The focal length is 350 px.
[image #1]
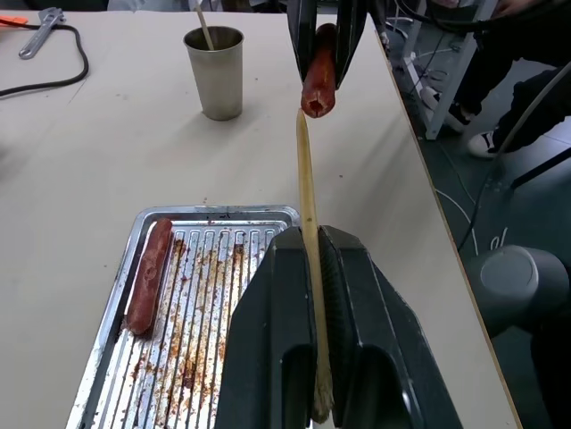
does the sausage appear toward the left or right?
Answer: left
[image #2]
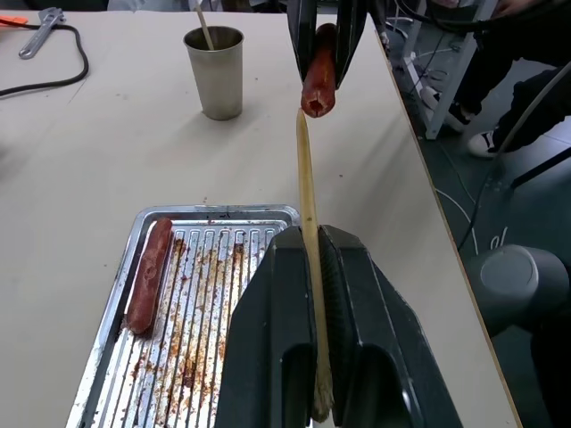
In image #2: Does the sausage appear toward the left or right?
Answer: left
